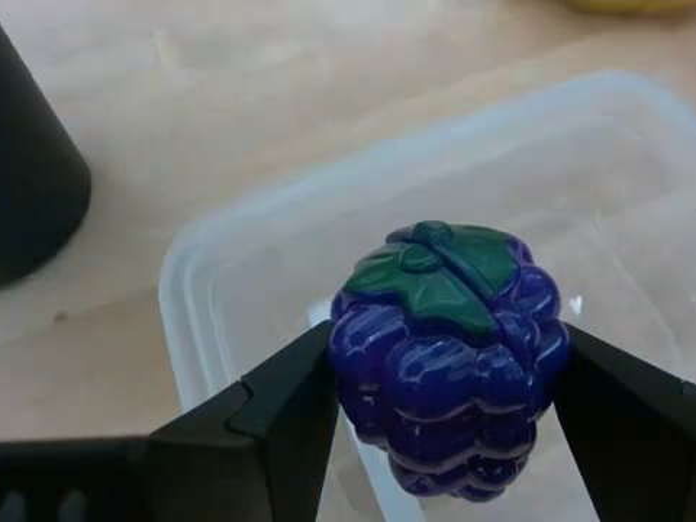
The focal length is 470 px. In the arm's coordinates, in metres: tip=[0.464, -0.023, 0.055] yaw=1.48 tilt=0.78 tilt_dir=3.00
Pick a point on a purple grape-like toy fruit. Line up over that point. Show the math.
Purple grape-like toy fruit: at (451, 338)
Going straight down, the gripper lands at: (451, 346)
Error right in the picture ≈ -0.004 m
Error up in the picture ≈ -0.006 m
Picture right, in the arm's axes = (cos(yaw), sin(yaw)) = (cos(1.48), sin(1.48)) = (0.091, 0.996)
Picture up, in the arm's axes = (-sin(yaw), cos(yaw)) = (-0.996, 0.091)
Move = error right * picture right + error up * picture up = -0.004 * (0.091, 0.996) + (-0.006) * (-0.996, 0.091) = (0.006, -0.005) m
New position = tip + move = (0.464, -0.023) + (0.006, -0.005) = (0.470, -0.028) m
Length of the move = sqrt(0.006^2 + (-0.005)^2) = 0.008 m
Lined up already (within 0.02 m)? 0.008 < 0.02, so yes
